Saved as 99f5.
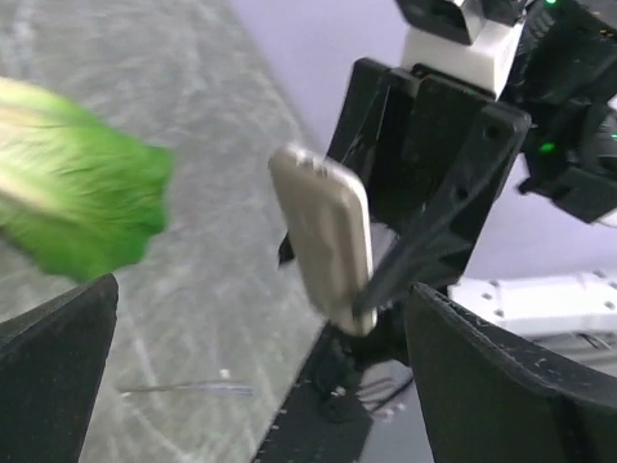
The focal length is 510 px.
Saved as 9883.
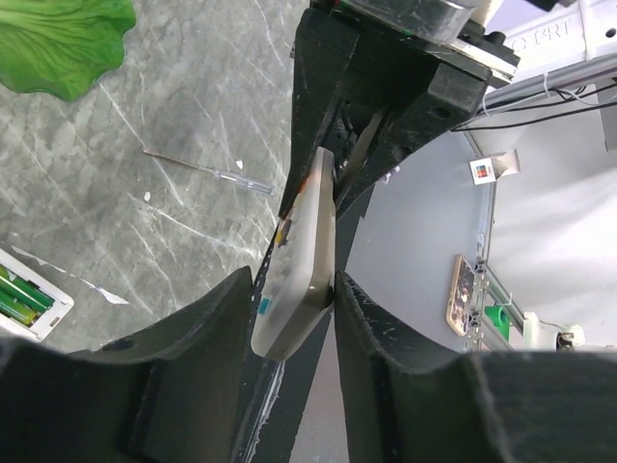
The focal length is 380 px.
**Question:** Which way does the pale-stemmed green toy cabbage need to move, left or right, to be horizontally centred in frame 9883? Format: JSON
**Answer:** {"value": "right"}

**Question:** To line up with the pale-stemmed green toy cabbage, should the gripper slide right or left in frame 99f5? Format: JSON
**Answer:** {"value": "left"}

